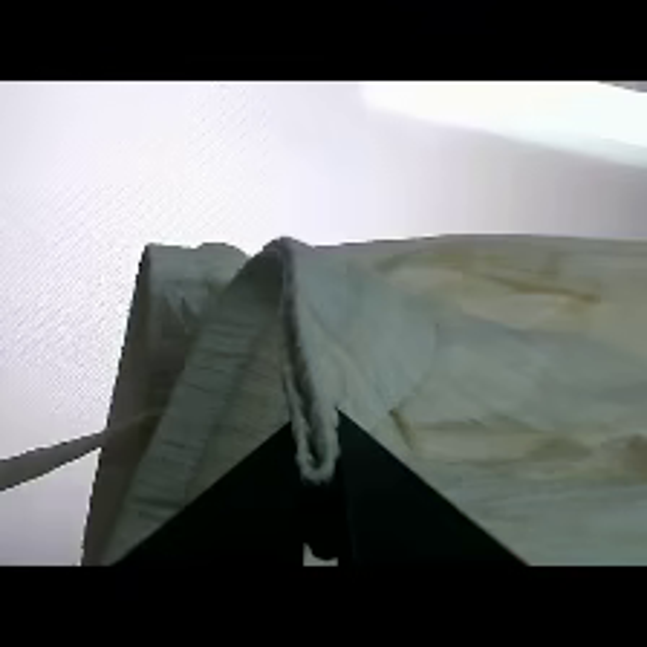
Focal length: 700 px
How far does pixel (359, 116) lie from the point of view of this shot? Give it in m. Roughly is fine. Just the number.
0.28
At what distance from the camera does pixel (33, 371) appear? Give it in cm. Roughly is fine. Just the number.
28
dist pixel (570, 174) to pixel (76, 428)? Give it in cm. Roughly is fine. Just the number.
23
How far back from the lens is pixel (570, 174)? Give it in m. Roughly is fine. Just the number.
0.29
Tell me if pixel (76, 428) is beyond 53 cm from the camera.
No
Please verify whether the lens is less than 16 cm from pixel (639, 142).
No
